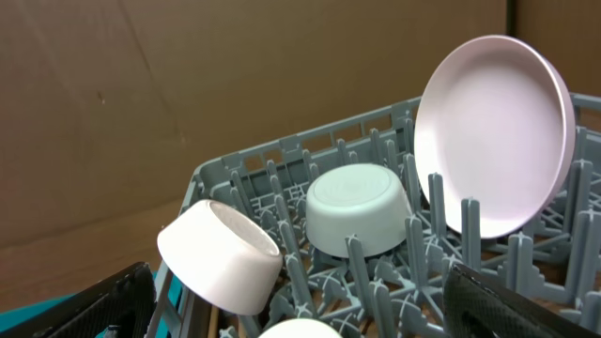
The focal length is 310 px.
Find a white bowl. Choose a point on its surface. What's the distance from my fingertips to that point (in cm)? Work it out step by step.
Where the fingertips would meet: at (297, 279), depth ~ 9.5 cm
White bowl: at (358, 202), depth ~ 28.2 cm
Forward = object depth - fingertip depth = 28.2 - 9.5 = 18.7 cm
Right of the fingertips ~ 5.6 cm
Down from the fingertips ~ -0.3 cm
Total distance = sqrt(forward**2 + right**2 + down**2) = sqrt(18.7**2 + 5.6**2 + (-0.3)**2) = 19.5 cm
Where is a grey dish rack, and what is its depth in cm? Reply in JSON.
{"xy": [382, 287], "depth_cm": 19.7}
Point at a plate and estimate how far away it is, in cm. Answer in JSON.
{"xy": [495, 127], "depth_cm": 28.8}
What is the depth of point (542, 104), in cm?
23.7
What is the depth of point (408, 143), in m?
0.487
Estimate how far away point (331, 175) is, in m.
0.341
